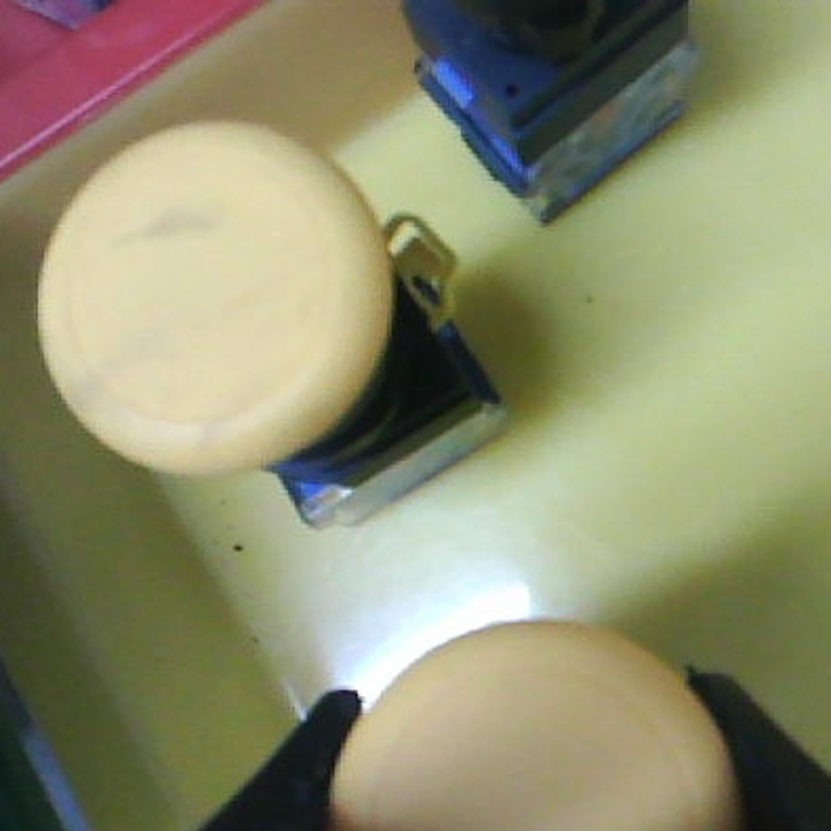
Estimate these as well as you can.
(1) Looking at the picture, what's the actual width of the yellow button at (217, 285), in mm? Roughly is fine.
Solution: 38
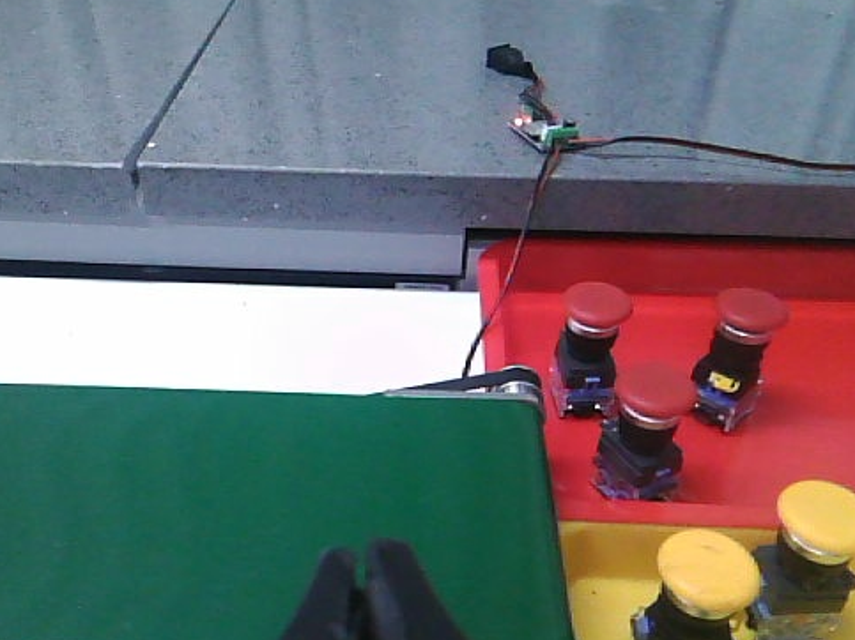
(2) Looking at the picture, what's the actual width of the red button at (595, 303), in mm? Roughly is fine.
Solution: 35
